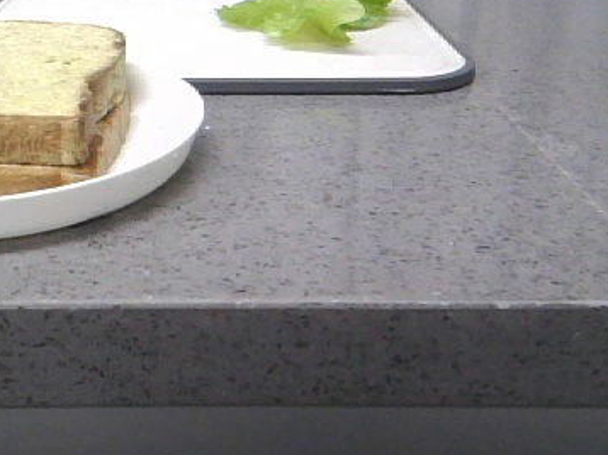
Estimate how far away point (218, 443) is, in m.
0.30
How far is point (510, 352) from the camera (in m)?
0.27
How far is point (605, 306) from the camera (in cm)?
26.0
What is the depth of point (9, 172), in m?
0.30
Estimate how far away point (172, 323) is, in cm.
26.1
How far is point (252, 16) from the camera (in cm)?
54.0
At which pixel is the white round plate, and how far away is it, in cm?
(165, 117), 39.8 cm
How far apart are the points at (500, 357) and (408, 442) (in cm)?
5.9
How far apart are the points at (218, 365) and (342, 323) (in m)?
0.04
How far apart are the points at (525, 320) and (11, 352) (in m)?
0.16
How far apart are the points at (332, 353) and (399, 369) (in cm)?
2.3
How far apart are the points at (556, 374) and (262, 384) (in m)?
0.09
